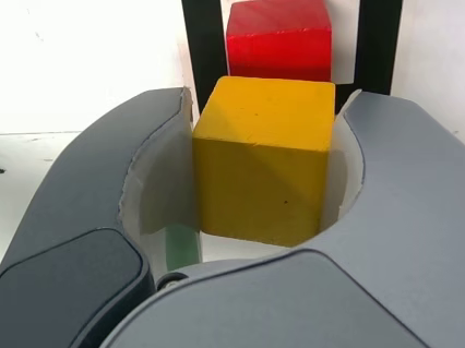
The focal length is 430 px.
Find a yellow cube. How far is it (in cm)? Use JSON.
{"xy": [261, 135], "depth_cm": 12.0}
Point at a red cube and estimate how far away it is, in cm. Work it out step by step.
Location: (277, 37)
Opposite edges: (226, 37), (331, 37)
Size in the image = 331 − 226 = 105 px
Physical size ≈ 3.9 cm
Distance from the camera = focal length × physical size ÷ size in the image = 430 × 3.9 ÷ 105 = 16.0 cm
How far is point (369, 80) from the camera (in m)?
0.208
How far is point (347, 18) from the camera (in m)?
0.192
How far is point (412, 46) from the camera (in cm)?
19.5
